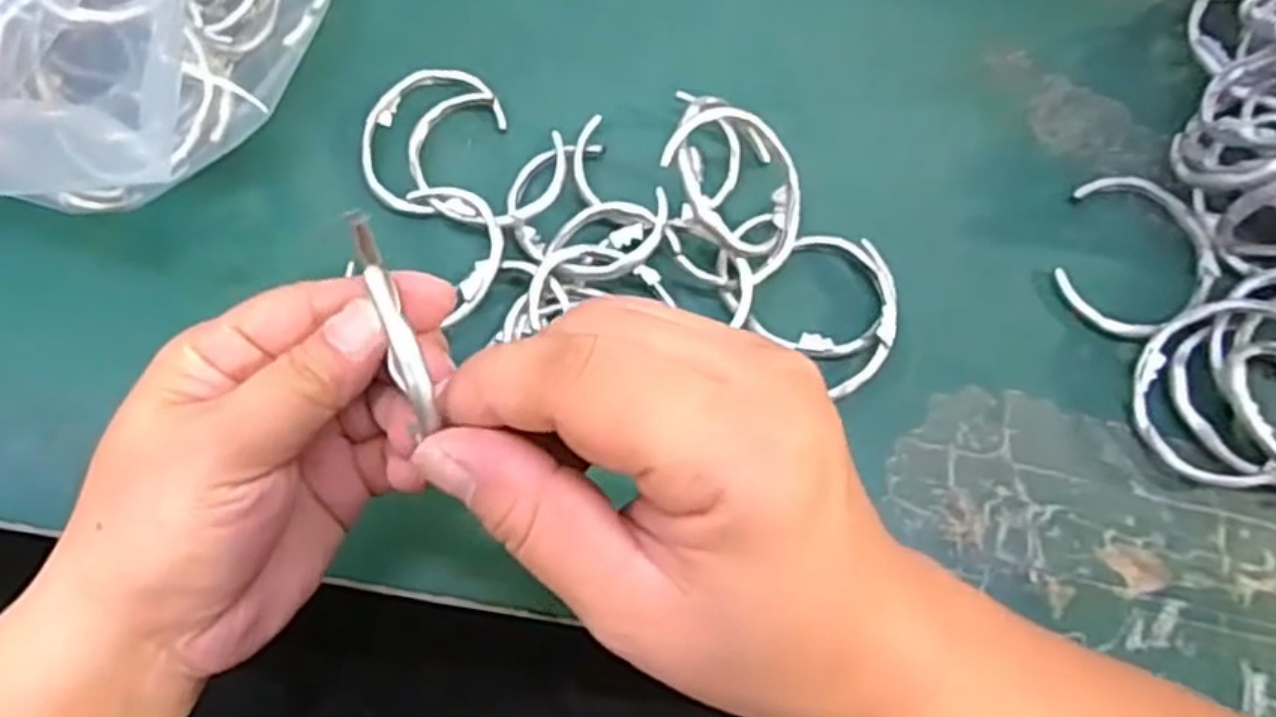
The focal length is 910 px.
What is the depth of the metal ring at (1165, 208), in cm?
35.5
